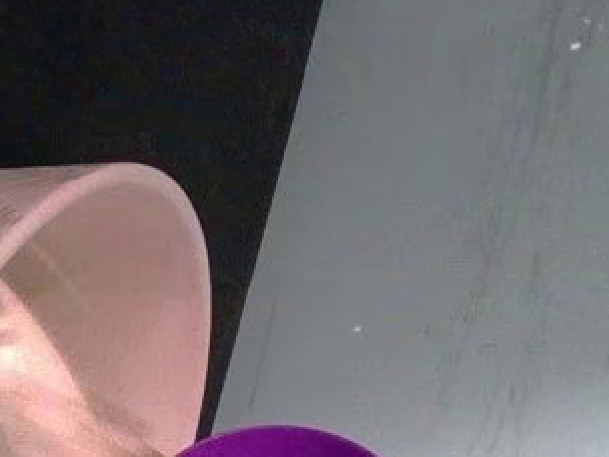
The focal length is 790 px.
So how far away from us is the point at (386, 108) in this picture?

Looks like 833 mm.

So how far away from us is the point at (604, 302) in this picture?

Looks like 764 mm.

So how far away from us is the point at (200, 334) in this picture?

Looks like 204 mm.

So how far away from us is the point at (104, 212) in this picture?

Looks like 158 mm.

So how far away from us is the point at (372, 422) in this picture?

Looks like 778 mm.

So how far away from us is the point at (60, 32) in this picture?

Looks like 250 mm.

